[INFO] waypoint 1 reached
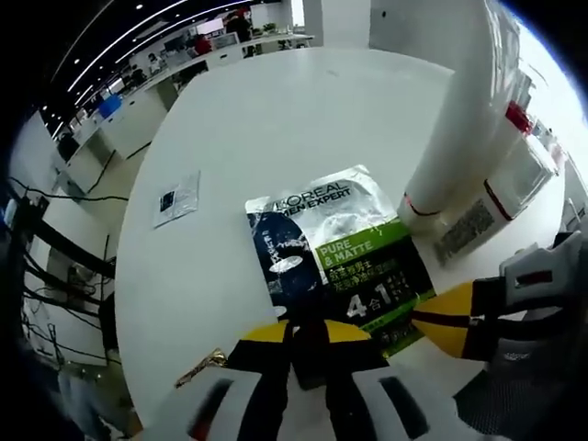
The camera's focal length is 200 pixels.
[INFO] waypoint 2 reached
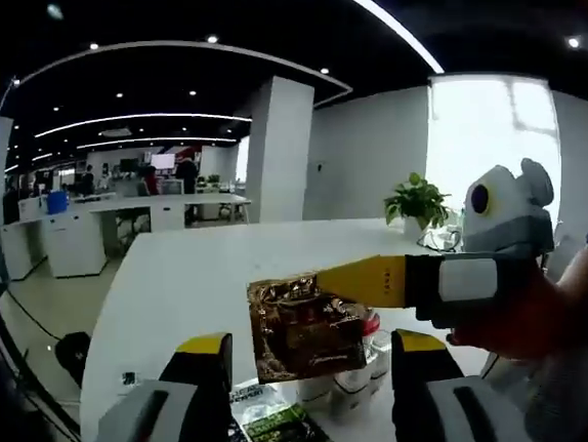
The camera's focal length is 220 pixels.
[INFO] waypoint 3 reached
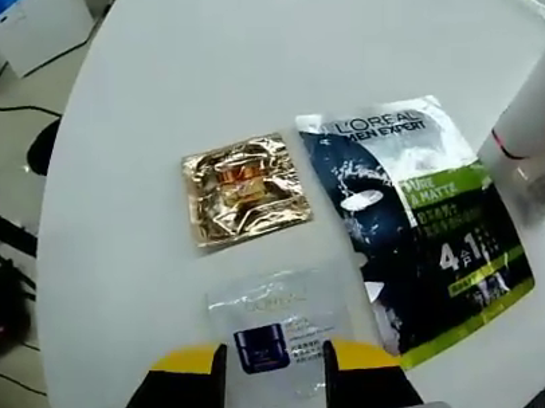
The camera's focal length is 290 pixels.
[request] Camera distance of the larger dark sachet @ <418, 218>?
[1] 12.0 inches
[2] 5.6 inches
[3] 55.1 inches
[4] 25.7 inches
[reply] 2
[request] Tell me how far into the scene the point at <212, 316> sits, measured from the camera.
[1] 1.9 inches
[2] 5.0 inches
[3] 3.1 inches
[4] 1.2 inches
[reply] 2
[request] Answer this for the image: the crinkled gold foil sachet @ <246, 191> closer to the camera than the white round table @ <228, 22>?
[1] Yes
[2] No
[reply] 1
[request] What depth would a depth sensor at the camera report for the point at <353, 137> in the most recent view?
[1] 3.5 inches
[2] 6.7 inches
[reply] 2
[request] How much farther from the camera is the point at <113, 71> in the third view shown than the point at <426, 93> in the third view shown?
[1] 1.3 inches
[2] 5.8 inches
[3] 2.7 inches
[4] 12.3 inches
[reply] 1
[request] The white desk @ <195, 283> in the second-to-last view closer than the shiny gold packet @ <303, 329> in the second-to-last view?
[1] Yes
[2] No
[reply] 2
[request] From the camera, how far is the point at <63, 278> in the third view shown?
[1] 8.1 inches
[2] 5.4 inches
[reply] 2
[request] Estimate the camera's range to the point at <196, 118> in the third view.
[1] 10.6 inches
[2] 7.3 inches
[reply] 2
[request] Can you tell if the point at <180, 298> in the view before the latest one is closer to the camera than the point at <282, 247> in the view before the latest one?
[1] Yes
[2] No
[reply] 1
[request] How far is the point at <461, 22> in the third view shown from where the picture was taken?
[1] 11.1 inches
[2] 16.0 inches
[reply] 1
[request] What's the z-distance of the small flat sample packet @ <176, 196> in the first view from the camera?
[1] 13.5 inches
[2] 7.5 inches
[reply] 2
